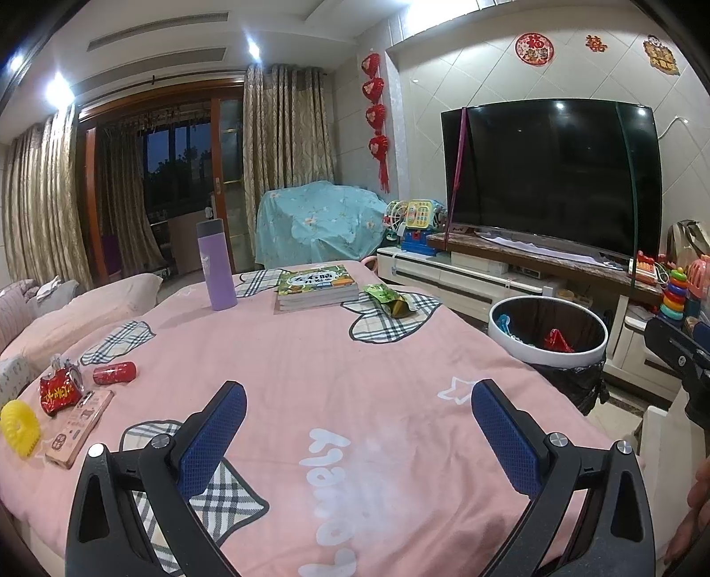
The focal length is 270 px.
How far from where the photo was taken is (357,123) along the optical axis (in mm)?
2053

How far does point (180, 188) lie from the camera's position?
2.712m

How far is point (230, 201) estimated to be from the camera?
7.536 feet

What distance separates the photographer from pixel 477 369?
31.0 cm

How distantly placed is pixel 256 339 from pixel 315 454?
0.854 feet

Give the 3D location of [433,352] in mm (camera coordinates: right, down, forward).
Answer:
(99, 63, 358)

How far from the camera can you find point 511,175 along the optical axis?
1.119 metres

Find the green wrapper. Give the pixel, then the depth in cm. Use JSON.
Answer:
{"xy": [391, 301], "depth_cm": 47.0}

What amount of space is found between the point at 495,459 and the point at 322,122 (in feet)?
9.392

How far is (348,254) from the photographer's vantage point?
5.918ft

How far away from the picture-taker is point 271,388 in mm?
312

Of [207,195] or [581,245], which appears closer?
[581,245]

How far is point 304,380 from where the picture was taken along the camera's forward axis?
1.072 feet

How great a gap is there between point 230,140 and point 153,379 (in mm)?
2608

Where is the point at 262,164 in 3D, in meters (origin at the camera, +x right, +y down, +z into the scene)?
(-0.851, -1.235, 2.100)

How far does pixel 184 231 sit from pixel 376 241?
100.34 inches

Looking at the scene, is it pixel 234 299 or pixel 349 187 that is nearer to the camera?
pixel 234 299
